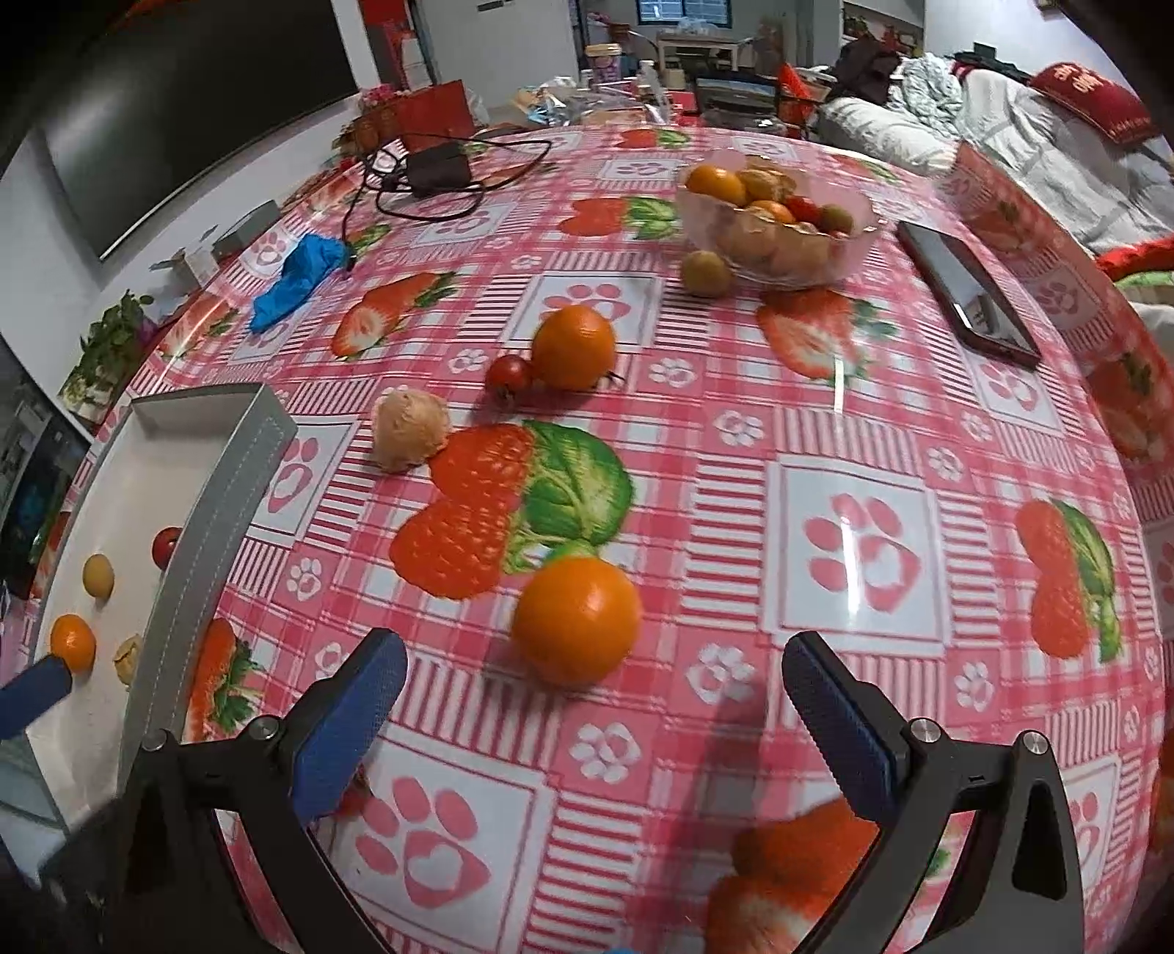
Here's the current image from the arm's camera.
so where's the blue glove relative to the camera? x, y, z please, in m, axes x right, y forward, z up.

(-0.241, 0.281, 0.179)

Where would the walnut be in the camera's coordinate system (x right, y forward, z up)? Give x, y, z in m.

(-0.071, 0.164, 0.024)

